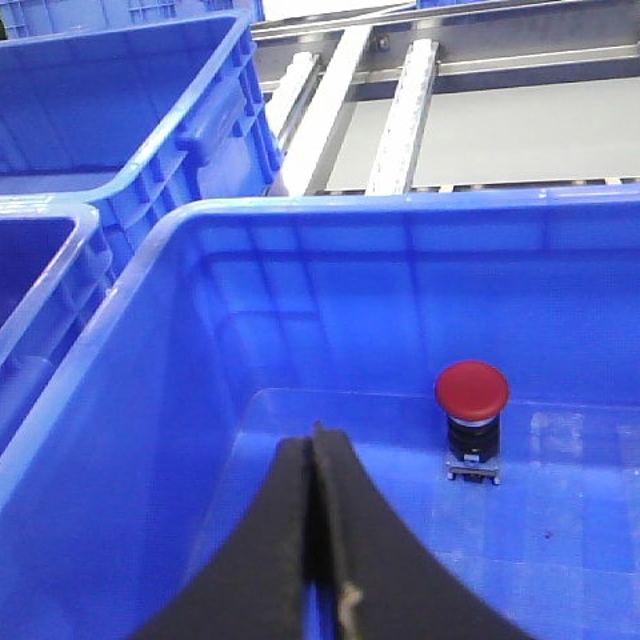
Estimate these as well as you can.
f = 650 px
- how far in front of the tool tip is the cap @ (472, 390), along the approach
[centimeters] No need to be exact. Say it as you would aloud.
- Twenty-two centimetres.
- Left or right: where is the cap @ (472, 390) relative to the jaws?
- Right.
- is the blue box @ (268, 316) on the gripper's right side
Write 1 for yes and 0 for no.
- 0
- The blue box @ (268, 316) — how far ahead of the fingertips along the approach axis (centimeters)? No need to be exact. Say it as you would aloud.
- Thirty centimetres.
